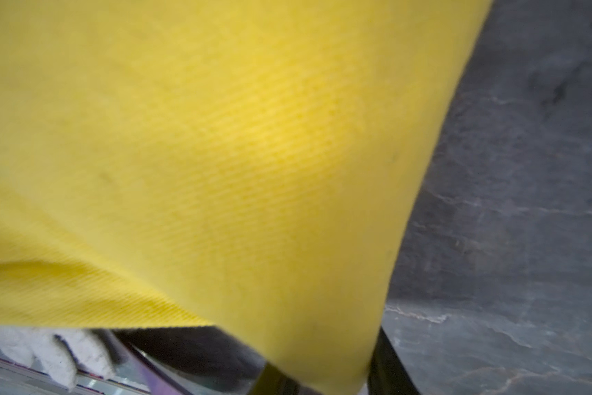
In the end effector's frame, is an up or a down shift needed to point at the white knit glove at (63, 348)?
You'd move down.
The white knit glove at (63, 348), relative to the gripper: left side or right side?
Confirmed: left.
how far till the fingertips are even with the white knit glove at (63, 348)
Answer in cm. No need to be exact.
Still 4 cm.
